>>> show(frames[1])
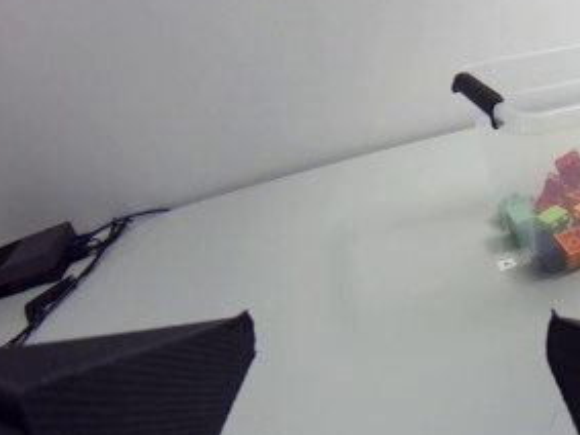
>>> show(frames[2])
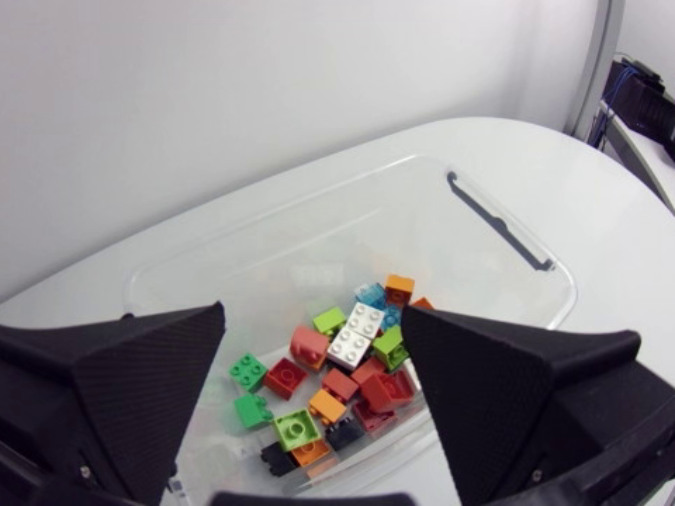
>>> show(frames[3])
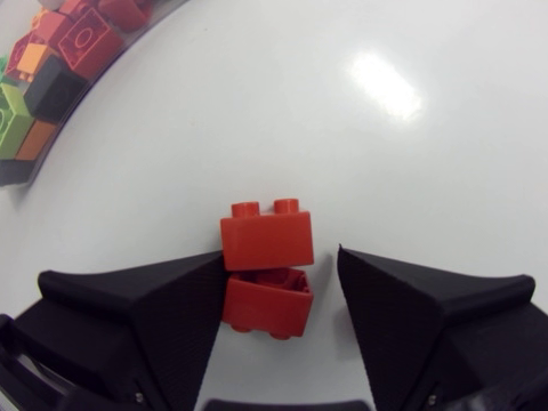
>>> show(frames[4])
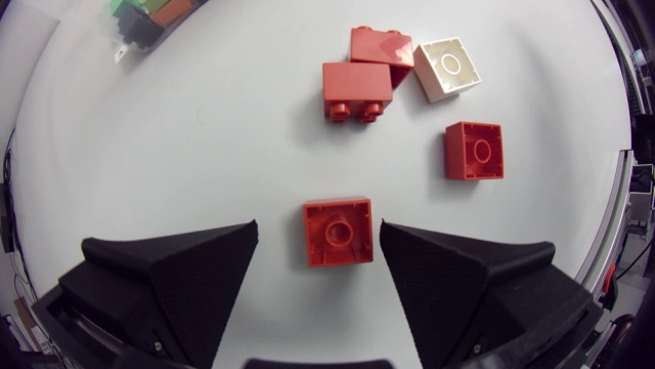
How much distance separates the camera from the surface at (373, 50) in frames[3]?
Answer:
11.5 cm
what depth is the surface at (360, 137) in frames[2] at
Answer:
59.2 cm
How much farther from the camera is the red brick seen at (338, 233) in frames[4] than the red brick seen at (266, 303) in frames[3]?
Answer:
2.1 cm
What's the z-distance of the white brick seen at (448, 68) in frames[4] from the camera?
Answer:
10.9 cm
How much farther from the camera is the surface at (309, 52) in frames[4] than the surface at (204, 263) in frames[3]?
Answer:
5.1 cm
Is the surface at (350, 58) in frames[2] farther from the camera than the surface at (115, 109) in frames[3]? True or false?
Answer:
true
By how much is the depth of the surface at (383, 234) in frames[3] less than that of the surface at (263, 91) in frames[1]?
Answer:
62.3 cm
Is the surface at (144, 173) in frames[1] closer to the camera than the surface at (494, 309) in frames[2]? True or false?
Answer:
false
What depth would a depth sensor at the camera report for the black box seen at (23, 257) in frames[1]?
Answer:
74.7 cm
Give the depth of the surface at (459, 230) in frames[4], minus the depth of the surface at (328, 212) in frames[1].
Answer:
-51.9 cm
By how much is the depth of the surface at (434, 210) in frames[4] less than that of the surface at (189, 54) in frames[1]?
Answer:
58.8 cm
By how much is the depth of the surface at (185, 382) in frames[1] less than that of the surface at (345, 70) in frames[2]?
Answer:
38.5 cm
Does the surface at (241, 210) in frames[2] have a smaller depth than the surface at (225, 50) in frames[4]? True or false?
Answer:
false
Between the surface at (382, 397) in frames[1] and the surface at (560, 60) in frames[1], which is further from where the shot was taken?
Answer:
the surface at (560, 60) in frames[1]
